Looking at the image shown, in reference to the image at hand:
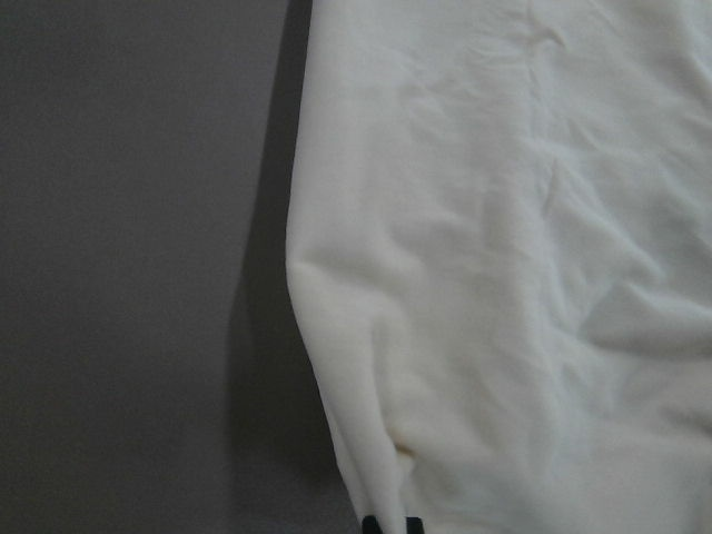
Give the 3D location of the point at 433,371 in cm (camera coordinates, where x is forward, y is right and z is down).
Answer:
(17.6, 2.6, 3.4)

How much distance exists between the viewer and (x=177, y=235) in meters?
0.170

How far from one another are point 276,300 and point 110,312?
0.052 m

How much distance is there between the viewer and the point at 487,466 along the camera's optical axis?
166 mm

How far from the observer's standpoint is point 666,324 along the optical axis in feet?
0.683

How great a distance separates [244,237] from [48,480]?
9.2cm

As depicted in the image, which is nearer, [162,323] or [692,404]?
[162,323]

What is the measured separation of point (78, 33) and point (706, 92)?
0.255m

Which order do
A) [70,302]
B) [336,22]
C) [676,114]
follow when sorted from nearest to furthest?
[70,302]
[336,22]
[676,114]

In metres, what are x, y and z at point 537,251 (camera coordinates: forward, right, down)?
(0.194, 0.068, -0.007)

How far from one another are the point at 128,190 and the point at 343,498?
124 millimetres

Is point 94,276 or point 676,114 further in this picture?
point 676,114

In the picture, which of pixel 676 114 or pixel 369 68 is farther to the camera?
pixel 676 114

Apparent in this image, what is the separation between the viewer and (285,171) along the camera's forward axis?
7.26 inches

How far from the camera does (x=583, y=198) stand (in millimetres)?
208

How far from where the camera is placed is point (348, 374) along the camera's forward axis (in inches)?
6.15

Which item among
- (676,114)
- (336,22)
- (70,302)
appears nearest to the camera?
(70,302)

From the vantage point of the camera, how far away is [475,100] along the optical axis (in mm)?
201

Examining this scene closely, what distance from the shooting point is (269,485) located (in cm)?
16.8

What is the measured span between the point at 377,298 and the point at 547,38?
13.5 cm

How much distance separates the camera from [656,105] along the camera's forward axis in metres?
0.222

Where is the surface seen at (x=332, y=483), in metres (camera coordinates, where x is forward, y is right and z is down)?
(0.173, -0.008, 0.071)

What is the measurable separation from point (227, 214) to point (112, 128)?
0.046m
